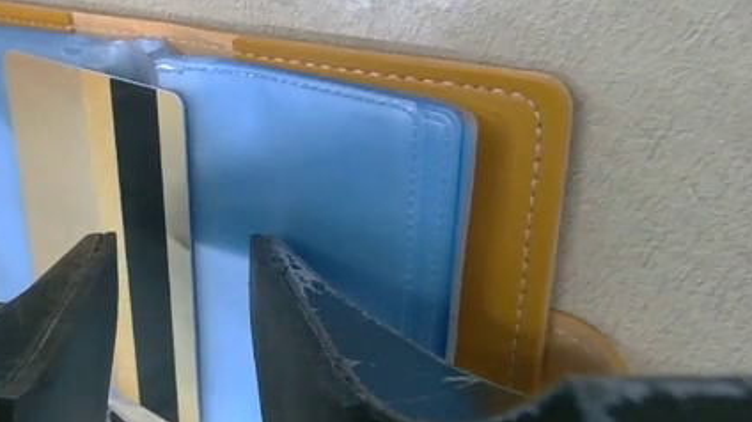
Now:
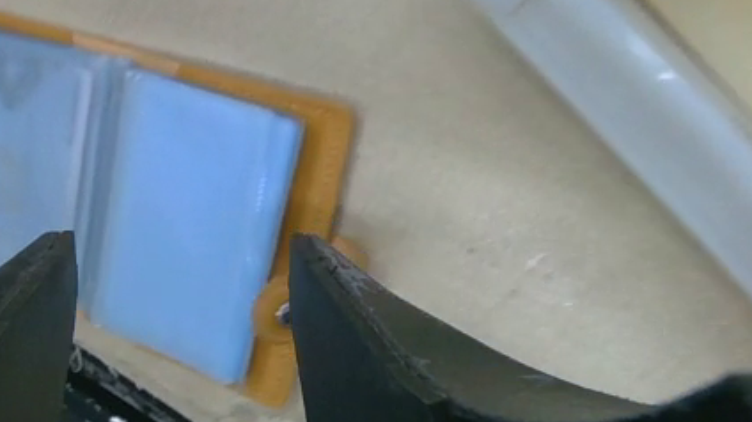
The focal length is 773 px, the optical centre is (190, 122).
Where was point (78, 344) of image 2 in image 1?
[108, 404]
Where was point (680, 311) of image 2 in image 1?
out of view
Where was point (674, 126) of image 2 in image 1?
out of view
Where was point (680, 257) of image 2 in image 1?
out of view
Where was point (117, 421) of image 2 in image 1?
out of view
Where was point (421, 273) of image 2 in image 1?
out of view
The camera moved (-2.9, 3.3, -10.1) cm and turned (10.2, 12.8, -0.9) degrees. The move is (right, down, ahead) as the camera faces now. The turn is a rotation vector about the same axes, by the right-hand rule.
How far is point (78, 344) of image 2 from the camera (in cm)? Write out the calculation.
In image 1: (108, 404)
Lens distortion: small
Corrected for the turn = (108, 404) rotated by (-10.2, -12.8, 0.9) degrees = (-97, 591)
Parallax in y = 591 - 344 = 247 px
Pixels from centre = 591 - 122 = 469 px
Depth = (focal length · move down - pixels from centre · move ahead) / parallax = (773 · 3.3 - 469 · (-10.1)) / 247 = (2550.9 - (-4736.9)) / 247 = 7287.8 / 247 = 29.5 cm
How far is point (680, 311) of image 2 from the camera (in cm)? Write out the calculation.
In image 1: out of view, so can't triangulate
Estimated depth ≈ 20.3 cm
